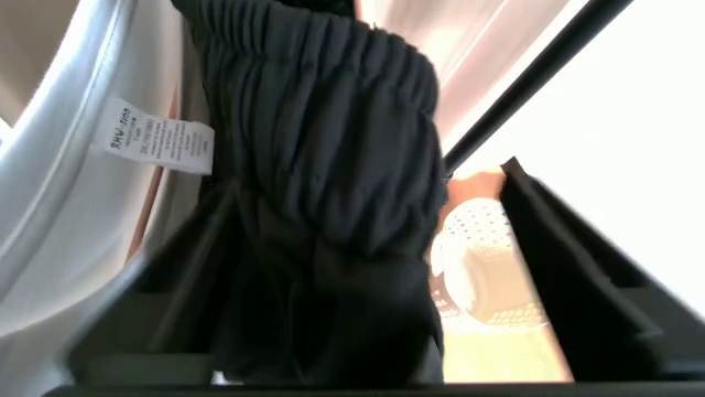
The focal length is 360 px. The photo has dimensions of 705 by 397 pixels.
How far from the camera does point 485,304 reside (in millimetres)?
1189

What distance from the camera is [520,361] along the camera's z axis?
4.064 ft

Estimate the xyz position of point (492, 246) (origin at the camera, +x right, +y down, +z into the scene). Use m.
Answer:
(0.480, 0.163, 1.211)

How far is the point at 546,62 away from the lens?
0.258 meters

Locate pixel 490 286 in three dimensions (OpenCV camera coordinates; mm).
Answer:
(473, 297, 1209)

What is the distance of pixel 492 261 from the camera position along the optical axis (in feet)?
3.987

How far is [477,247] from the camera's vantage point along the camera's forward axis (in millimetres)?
1237

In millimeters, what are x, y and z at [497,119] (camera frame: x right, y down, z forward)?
(128, -68, 313)

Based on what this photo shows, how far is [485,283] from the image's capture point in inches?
47.89

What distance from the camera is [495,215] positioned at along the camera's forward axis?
1074 mm

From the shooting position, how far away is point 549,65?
25.8cm

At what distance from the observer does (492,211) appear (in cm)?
106.2
